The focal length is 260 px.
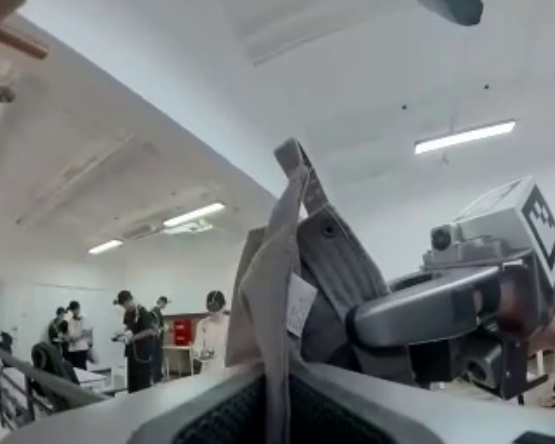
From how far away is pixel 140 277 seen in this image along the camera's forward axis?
16.656 feet

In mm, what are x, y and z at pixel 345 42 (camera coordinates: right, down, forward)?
(618, -1665, 2141)

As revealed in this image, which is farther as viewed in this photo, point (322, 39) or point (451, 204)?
point (451, 204)

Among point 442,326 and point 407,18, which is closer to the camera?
point 442,326

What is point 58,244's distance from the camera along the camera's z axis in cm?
433.1

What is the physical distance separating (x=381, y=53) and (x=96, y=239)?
5.829 meters

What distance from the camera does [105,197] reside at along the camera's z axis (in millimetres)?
4021

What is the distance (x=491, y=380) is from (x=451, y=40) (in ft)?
10.288

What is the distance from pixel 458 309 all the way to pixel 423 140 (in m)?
2.974

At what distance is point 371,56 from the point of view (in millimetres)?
2287

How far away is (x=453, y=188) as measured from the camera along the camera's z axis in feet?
11.733

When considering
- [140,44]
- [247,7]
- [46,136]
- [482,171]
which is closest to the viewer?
[140,44]

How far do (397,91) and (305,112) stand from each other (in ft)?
3.584

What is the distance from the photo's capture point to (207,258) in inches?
190.95

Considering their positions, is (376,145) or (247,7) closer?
(247,7)

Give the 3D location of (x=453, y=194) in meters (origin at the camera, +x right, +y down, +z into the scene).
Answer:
(2.669, -0.449, 3.556)

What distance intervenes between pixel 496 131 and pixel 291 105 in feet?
7.646

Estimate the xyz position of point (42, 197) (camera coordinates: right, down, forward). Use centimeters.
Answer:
(-410.6, -47.5, 371.5)

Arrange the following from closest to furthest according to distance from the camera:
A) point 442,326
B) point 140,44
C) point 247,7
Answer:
point 442,326 < point 140,44 < point 247,7

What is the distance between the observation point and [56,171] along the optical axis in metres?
3.218

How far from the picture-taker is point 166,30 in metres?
1.184

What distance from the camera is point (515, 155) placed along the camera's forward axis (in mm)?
3238

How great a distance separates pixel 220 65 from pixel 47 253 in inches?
195.90
